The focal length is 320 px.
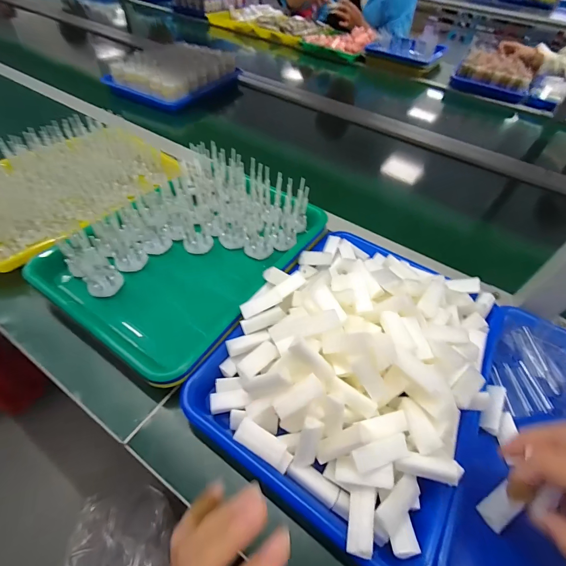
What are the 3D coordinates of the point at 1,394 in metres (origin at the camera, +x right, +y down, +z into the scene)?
(-0.715, 0.283, 0.806)

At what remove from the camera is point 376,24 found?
51.70 inches

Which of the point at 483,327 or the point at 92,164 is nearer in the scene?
the point at 483,327

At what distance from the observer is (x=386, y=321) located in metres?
0.33

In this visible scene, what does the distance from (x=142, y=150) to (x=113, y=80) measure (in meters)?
0.38

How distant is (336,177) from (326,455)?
3.637 feet

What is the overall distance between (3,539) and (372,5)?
7.687 feet

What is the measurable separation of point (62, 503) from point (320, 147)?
1952 mm

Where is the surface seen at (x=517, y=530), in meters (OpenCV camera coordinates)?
(0.198, 0.209, 0.268)

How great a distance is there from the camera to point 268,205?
47.1 cm

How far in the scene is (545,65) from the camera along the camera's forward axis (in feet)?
3.61

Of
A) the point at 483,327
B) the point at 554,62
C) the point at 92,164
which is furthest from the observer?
the point at 554,62

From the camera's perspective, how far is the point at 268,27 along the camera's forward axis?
1.22m

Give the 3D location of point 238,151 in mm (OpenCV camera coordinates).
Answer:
(-136, -403, 971)

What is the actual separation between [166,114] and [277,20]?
2.737ft

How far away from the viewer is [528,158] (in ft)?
3.40

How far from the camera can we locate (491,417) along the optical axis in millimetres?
313

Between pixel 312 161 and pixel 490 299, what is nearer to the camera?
pixel 490 299

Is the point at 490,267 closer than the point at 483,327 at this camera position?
No

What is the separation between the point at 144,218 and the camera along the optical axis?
43.0 cm

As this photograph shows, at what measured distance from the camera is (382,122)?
810 millimetres

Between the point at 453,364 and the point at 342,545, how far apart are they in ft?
0.59

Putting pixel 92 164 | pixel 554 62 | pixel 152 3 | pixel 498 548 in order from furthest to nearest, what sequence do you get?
pixel 152 3
pixel 554 62
pixel 92 164
pixel 498 548
